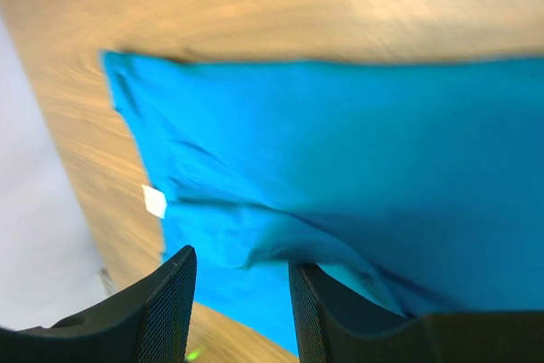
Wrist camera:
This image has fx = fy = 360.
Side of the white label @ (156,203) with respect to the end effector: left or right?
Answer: The white label @ (156,203)? left.
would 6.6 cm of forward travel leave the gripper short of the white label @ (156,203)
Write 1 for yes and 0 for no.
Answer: 1
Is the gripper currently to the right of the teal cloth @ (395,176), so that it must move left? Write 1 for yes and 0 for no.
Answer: 0
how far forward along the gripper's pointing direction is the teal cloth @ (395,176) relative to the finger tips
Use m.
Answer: About 0.006 m.
